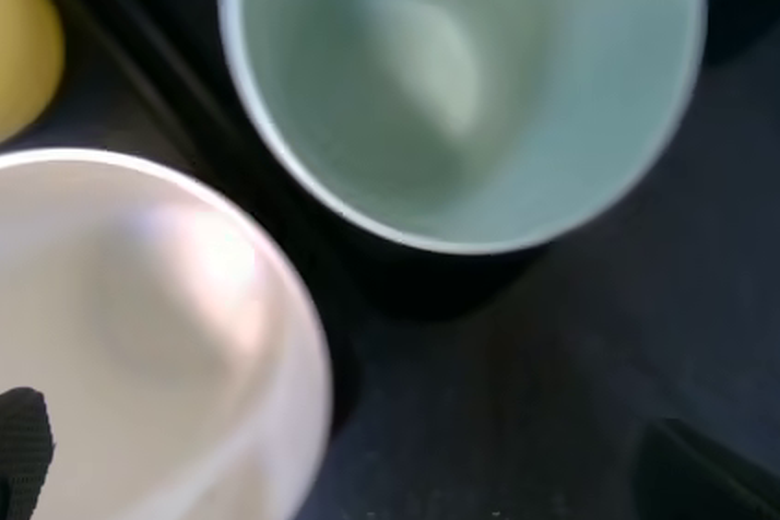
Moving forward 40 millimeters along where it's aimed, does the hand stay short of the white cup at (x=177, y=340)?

yes

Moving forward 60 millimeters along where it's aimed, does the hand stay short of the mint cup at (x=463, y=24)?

yes

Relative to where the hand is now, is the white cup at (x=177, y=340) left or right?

left

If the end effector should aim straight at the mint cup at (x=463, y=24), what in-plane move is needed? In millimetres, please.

31 right and 44 up

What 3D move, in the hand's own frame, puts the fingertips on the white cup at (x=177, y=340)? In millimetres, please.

47 left, 34 down and 59 forward

